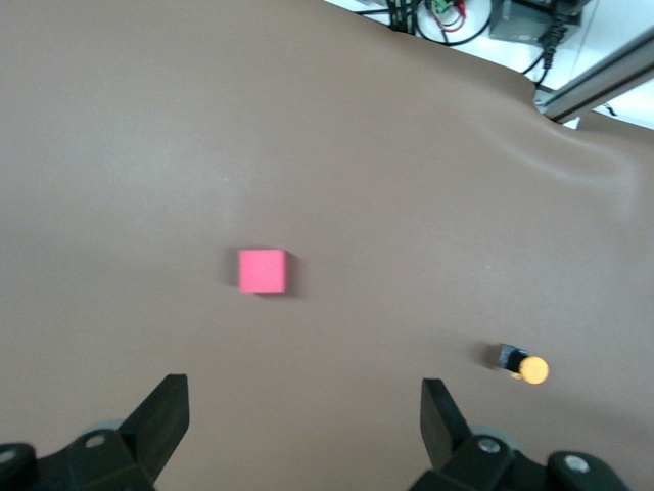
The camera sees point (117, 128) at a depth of 60.2 cm.
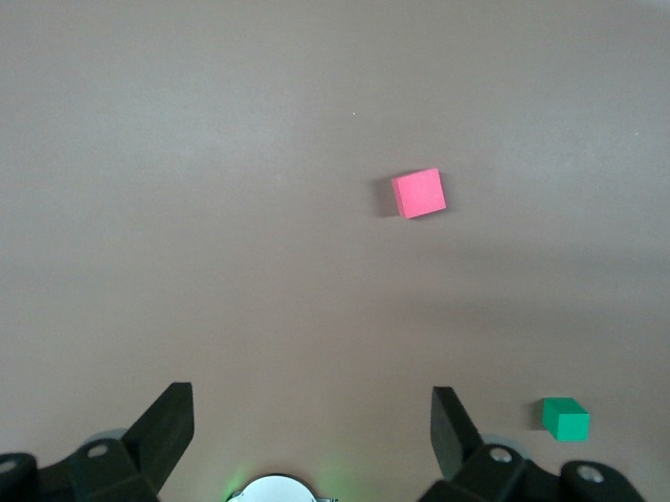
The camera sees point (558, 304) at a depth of 66.8 cm.
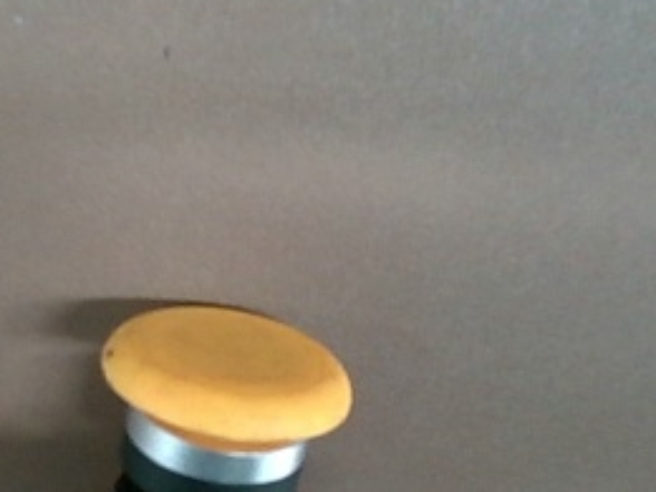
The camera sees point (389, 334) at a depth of 17.6 cm.
